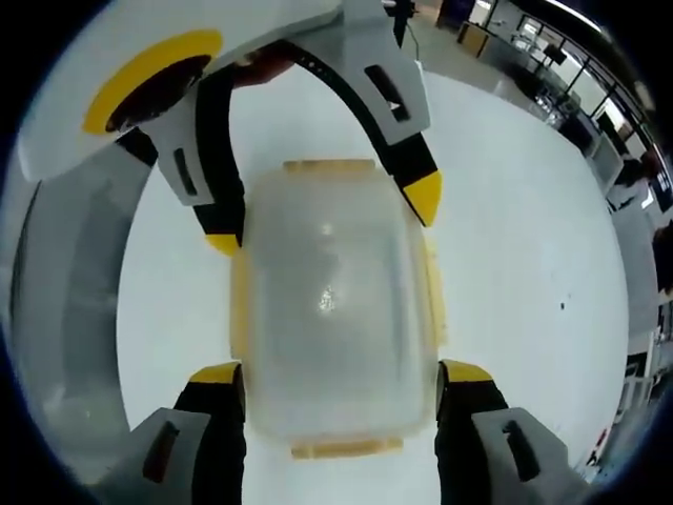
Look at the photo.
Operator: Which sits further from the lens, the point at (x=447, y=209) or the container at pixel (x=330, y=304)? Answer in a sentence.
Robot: Of the container at pixel (x=330, y=304) and the point at (x=447, y=209), the one sitting further away is the point at (x=447, y=209).
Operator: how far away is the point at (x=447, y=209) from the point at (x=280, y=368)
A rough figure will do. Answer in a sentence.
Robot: The 3D distance between the point at (x=280, y=368) and the point at (x=447, y=209) comes to 22 cm.
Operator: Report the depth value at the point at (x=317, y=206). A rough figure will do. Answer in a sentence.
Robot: In this image, the depth of the point at (x=317, y=206) is roughly 18 cm.
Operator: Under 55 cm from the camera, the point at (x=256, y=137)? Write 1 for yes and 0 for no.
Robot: 1
